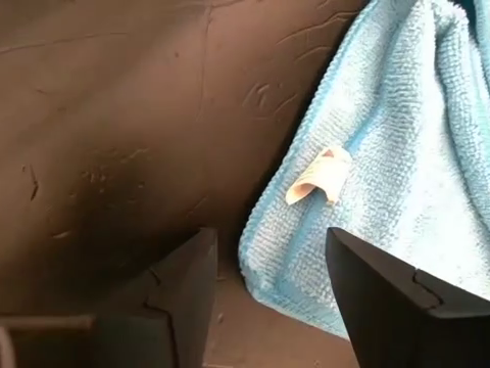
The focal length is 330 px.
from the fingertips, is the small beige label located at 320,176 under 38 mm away Yes
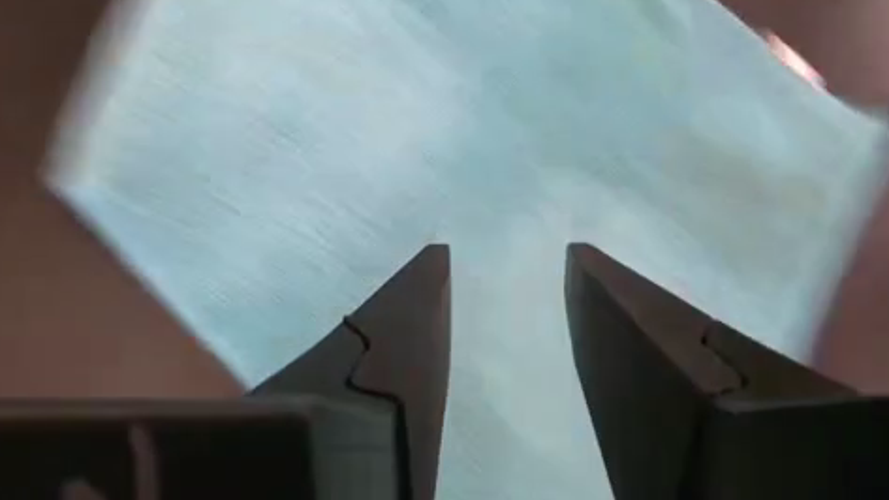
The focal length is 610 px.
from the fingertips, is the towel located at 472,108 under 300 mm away Yes
